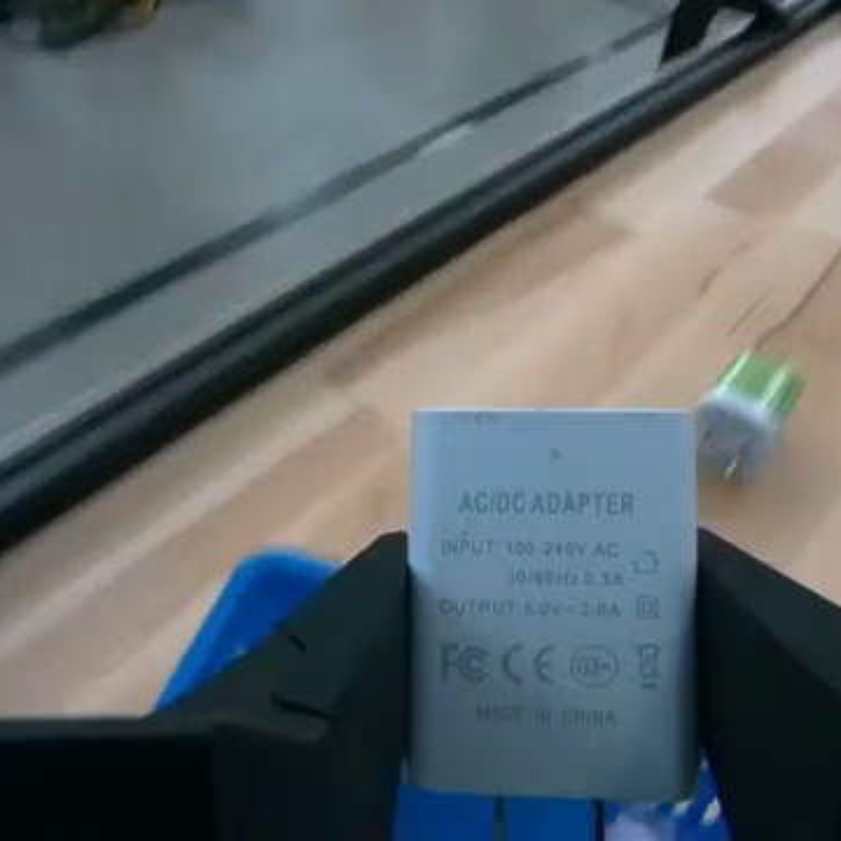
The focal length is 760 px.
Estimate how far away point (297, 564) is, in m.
0.17
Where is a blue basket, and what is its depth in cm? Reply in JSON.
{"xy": [279, 575], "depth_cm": 16.7}
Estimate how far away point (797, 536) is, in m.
0.25
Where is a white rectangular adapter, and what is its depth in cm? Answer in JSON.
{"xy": [554, 489], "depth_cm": 9.9}
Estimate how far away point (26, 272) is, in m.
1.59
